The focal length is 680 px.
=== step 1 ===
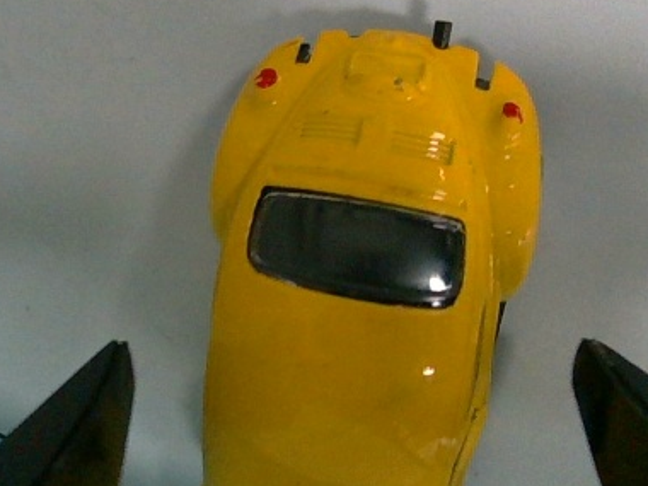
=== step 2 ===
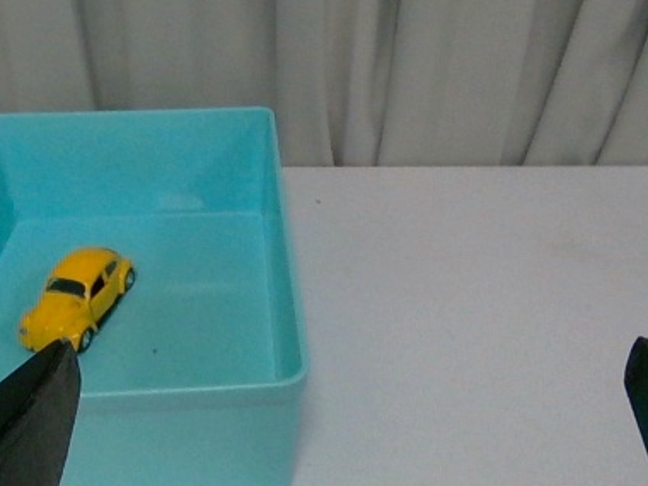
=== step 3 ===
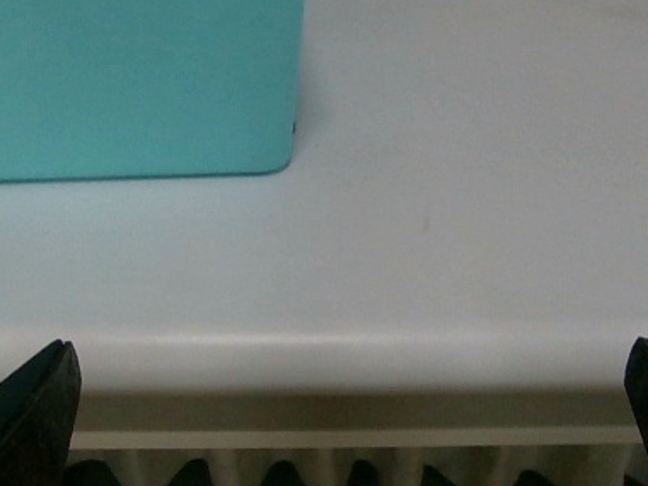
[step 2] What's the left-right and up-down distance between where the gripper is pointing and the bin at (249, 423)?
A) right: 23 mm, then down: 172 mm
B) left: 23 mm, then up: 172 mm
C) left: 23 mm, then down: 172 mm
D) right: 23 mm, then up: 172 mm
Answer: C
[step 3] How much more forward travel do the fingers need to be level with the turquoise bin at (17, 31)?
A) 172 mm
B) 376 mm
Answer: A
